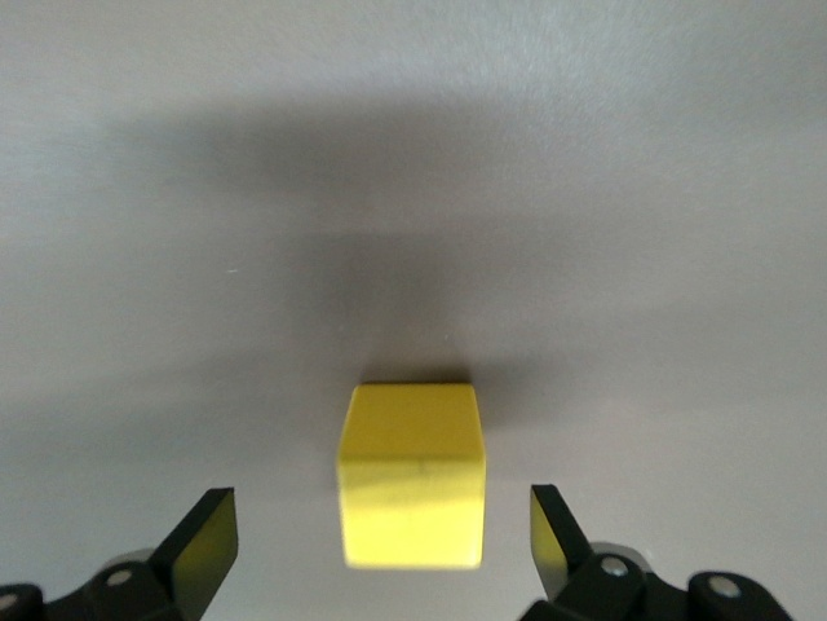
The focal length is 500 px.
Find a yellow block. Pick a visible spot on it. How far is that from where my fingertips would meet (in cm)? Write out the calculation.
Where the fingertips would meet: at (383, 494), depth ≈ 16.4 cm
Yellow block: at (410, 472), depth ≈ 16.9 cm
Forward = object depth − fingertip depth = 16.9 − 16.4 = 0.5 cm
Right of the fingertips ≈ 0.9 cm
Down from the fingertips ≈ -0.5 cm
Straight-line distance = √(forward² + right² + down²) = √(0.5² + 0.9² + (-0.5)²) = 1.1 cm
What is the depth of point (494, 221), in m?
0.186
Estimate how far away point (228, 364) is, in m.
0.213
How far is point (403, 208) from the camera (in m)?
0.185
